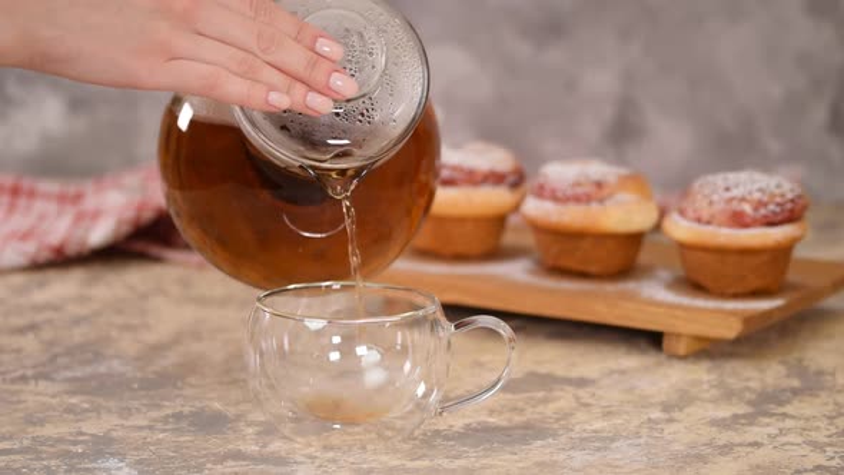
**How long is the double-wall glass cup at (x=355, y=359) in reality?
(1) 11 centimeters (2) 7 centimeters**
1

**Is the double-wall glass cup at (x=355, y=359) farther from the camera than the sweet bun at (x=738, y=231), or is it the other way around?
(1) the double-wall glass cup (2) the sweet bun**
2

**Can you tell how far the cup handle at (x=507, y=366) is from the camera?
(1) 82 centimeters (2) 118 centimeters**
1

**Would the cup handle at (x=507, y=366) make it through a 7 centimeters-wide passage?
(1) No (2) Yes**
2

